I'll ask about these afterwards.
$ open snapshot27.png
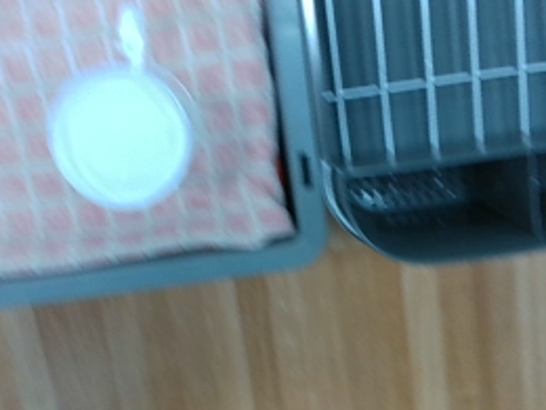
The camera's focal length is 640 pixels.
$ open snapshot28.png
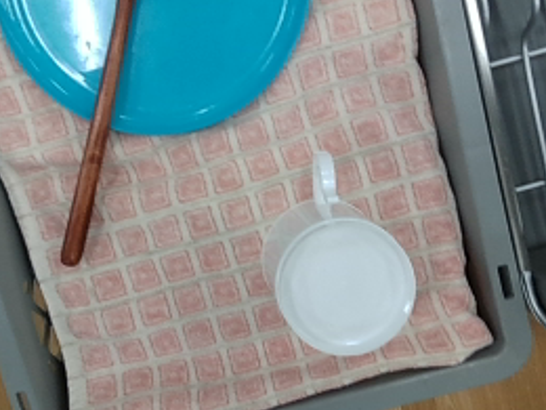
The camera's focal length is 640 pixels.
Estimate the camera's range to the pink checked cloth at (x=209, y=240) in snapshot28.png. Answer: 38.0 cm
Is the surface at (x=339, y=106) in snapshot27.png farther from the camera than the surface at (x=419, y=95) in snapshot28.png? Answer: Yes
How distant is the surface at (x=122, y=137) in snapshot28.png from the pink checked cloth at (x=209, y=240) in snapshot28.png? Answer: 7.8 cm
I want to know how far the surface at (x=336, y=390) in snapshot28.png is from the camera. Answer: 37.8 cm
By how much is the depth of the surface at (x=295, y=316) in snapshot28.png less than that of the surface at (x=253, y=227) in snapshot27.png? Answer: 7.2 cm
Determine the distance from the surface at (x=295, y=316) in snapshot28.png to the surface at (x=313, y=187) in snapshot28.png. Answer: 8.8 cm
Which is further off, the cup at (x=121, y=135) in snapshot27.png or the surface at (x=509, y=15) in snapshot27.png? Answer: The surface at (x=509, y=15) in snapshot27.png
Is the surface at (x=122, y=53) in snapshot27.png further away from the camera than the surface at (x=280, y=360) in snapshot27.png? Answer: No
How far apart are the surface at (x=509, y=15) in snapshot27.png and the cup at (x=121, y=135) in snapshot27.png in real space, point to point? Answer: 27.9 cm
